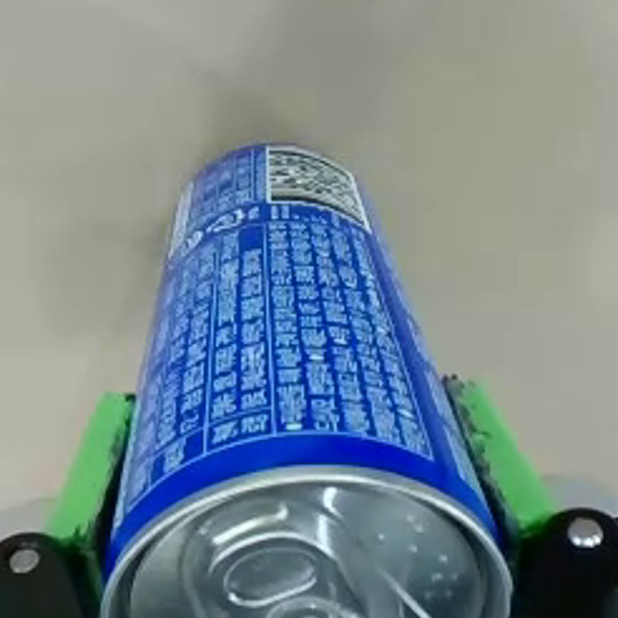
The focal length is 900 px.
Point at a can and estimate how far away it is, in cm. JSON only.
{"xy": [307, 566], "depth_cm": 9.8}
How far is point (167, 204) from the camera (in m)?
0.23
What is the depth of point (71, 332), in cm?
24.1
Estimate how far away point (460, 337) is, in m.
0.25
